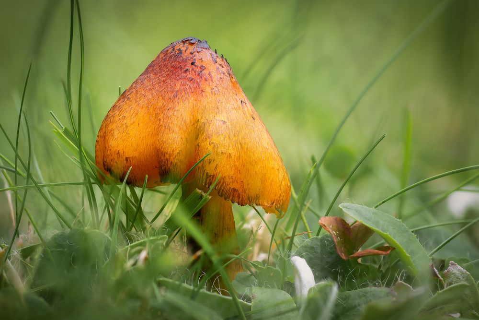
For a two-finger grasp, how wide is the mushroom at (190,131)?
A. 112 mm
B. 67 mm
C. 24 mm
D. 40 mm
D
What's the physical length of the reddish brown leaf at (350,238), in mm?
16 mm
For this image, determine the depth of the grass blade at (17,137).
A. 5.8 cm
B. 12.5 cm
B
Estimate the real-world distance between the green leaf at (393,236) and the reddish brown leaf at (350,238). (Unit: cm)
1.0 cm
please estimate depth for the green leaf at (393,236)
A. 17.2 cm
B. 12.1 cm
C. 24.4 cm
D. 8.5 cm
B
